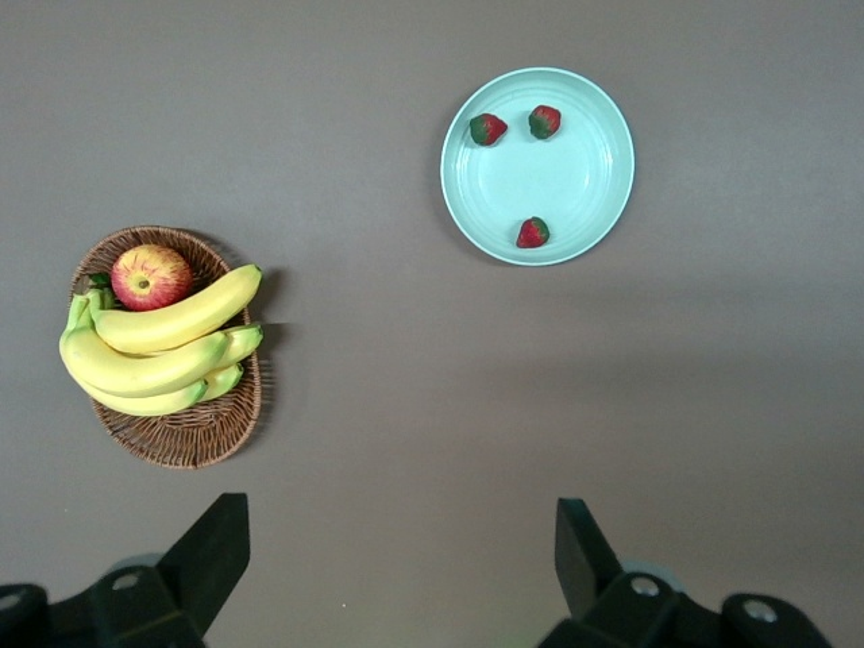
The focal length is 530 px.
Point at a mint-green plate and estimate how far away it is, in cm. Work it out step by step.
Pixel: (569, 178)
Opposite edges: (537, 68), (537, 265)
Size in pixels = 265 - 68 = 197 px
True size ~ 19.8 cm
Depth = focal length * true size / size in pixels = 530 * 19.8 / 197 = 53.3 cm
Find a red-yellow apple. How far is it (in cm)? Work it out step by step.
Pixel: (151, 276)
Opposite edges: (151, 245), (151, 309)
Size in pixels = 309 - 245 = 64 px
True size ~ 6.6 cm
Depth = focal length * true size / size in pixels = 530 * 6.6 / 64 = 54.7 cm
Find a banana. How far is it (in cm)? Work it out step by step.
Pixel: (169, 327)
Opposite edges: (98, 332), (253, 296)
Size in pixels = sqrt((253 - 98)**2 + (332 - 296)**2) = 159 px
True size ~ 15.9 cm
Depth = focal length * true size / size in pixels = 530 * 15.9 / 159 = 53.0 cm
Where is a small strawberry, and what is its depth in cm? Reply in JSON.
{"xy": [488, 127], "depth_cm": 52.5}
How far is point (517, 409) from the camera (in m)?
0.61
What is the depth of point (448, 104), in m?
0.55
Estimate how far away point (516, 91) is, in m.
0.54
